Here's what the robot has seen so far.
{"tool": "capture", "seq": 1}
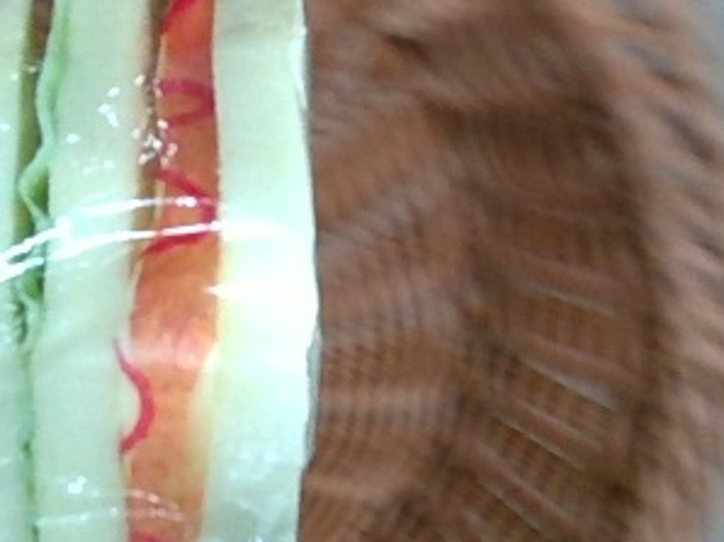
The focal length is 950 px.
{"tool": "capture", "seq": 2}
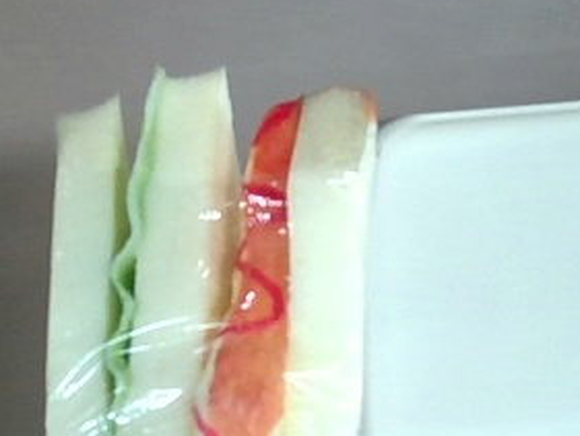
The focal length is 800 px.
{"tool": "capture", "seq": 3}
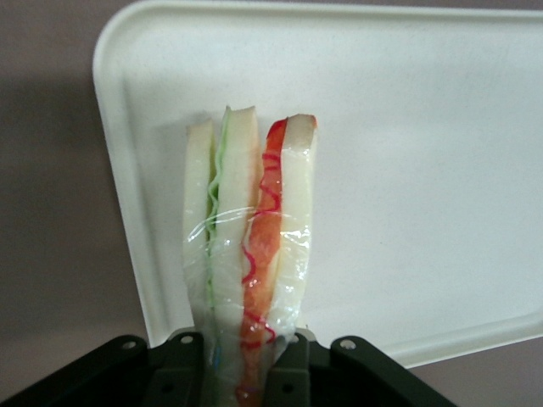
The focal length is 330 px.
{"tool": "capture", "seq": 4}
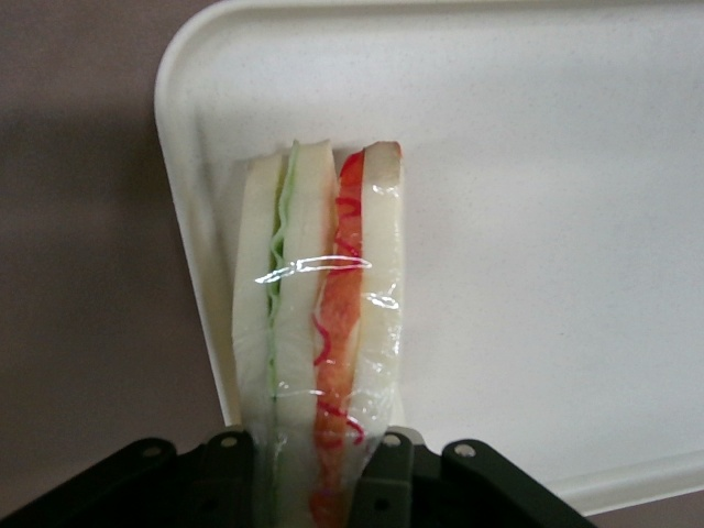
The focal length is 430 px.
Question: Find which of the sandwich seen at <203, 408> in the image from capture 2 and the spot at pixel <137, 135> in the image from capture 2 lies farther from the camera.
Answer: The spot at pixel <137, 135> in the image from capture 2.

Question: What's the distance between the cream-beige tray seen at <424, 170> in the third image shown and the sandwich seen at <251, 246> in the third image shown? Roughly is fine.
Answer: 16 centimeters.

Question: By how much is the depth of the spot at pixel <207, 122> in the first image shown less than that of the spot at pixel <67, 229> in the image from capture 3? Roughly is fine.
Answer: 6 centimeters.

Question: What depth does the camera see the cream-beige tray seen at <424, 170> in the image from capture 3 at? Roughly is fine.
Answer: 22 centimeters.

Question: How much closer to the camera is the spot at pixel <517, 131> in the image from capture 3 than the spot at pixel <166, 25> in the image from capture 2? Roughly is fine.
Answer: 10 centimeters.

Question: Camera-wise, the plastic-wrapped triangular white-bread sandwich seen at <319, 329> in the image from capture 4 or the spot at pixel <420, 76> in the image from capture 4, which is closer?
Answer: The plastic-wrapped triangular white-bread sandwich seen at <319, 329> in the image from capture 4.

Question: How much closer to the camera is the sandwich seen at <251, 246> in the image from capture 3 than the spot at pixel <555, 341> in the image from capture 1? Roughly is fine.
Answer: 9 centimeters.

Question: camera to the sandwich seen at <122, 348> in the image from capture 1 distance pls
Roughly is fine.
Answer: 11 centimeters.

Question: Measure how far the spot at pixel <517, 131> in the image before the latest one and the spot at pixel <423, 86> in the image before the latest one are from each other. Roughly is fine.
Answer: 9 centimeters.

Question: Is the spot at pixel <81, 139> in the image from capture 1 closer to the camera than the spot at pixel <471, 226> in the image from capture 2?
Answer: Yes.

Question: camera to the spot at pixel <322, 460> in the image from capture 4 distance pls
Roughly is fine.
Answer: 10 centimeters.

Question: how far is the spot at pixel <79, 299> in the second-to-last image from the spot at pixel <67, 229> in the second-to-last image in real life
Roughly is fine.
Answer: 5 centimeters.

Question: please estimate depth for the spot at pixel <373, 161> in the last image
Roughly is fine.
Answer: 13 centimeters.

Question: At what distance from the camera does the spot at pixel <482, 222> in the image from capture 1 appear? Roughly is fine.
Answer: 20 centimeters.

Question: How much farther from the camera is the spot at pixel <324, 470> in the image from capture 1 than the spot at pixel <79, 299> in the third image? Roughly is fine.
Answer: 3 centimeters.

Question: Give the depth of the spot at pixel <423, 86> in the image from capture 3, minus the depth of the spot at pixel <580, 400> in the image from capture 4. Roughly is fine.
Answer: -3 centimeters.

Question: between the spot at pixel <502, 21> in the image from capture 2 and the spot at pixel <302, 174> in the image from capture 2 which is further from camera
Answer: The spot at pixel <502, 21> in the image from capture 2.

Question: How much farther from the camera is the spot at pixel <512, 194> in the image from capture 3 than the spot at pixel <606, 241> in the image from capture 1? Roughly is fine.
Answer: 7 centimeters.

